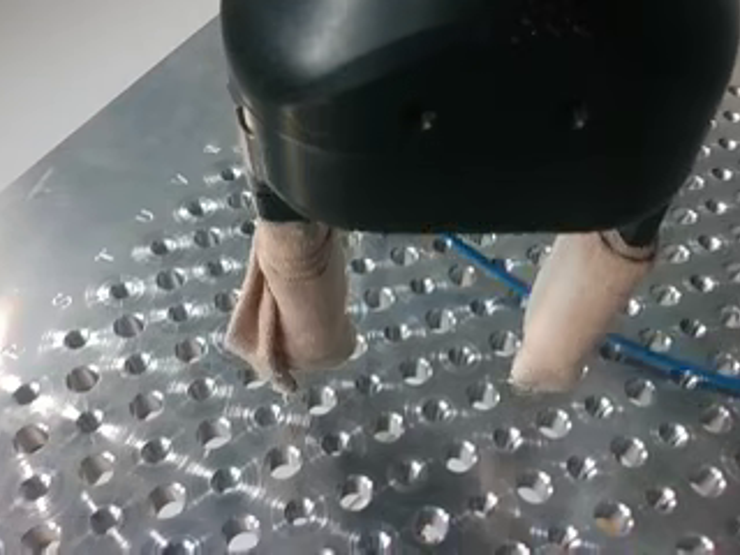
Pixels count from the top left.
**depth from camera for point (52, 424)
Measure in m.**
0.184

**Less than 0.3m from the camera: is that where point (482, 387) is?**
yep

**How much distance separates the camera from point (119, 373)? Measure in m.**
0.195

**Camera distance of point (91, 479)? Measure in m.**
0.174

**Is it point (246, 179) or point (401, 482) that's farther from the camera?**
point (246, 179)

